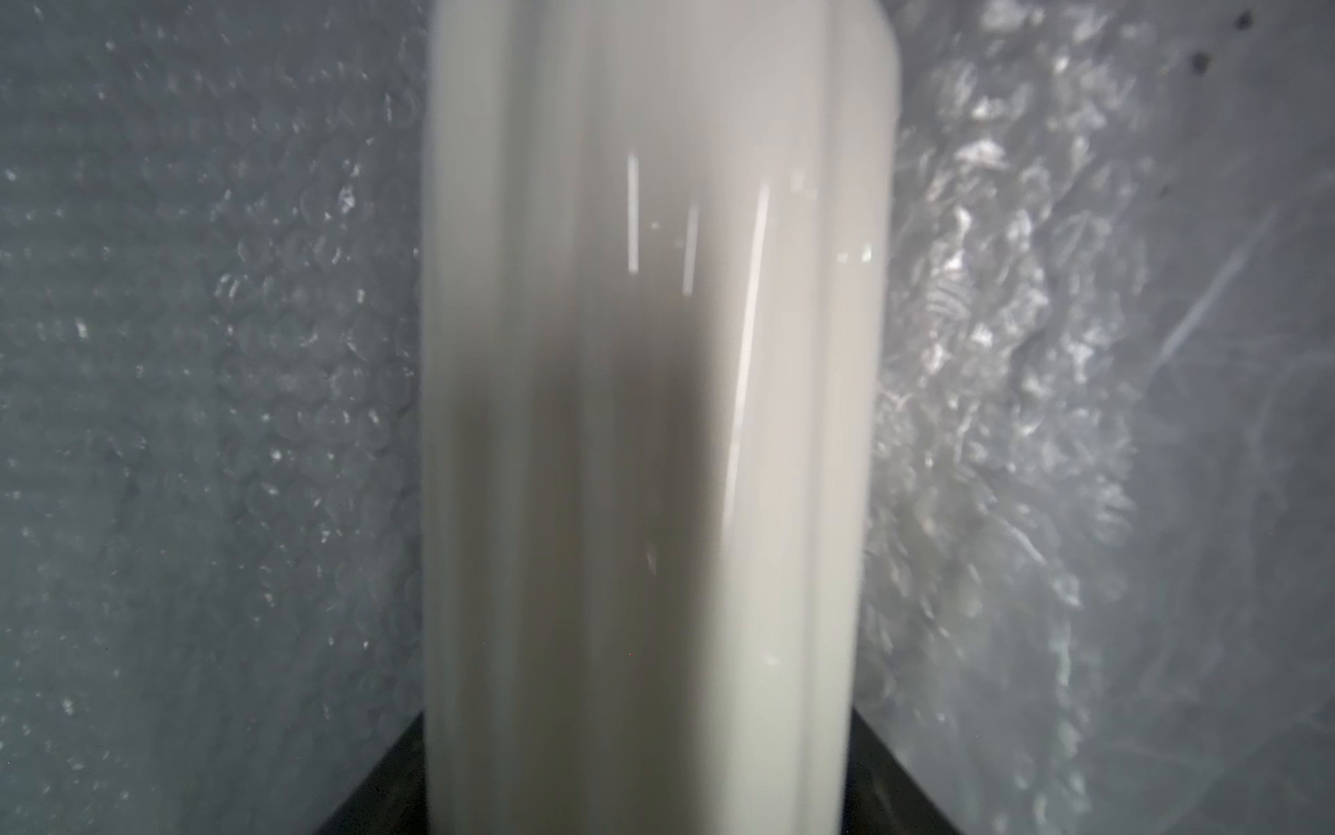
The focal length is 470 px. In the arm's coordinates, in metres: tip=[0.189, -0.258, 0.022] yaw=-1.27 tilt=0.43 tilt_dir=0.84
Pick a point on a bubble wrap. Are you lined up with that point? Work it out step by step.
Bubble wrap: at (211, 143)
Going straight down, the gripper lands at: (658, 657)
Gap right in the image ≈ -0.106 m
Gap up in the image ≈ 0.110 m
Image right, in the arm's axes = (cos(yaw), sin(yaw)) = (cos(-1.27), sin(-1.27)) = (0.296, -0.955)
Image up, in the arm's axes = (-sin(yaw), cos(yaw)) = (0.955, 0.296)
Move = gap right × image right + gap up × image up = -0.106 × (0.296, -0.955) + 0.110 × (0.955, 0.296) = (0.074, 0.134) m
Goal = tip + move = (0.189, -0.258) + (0.074, 0.134) = (0.263, -0.124) m
Distance to move = √(0.074² + 0.134²) = 0.153 m
Lined up (within 0.02 m)? 0.153 ≥ 0.02, so no
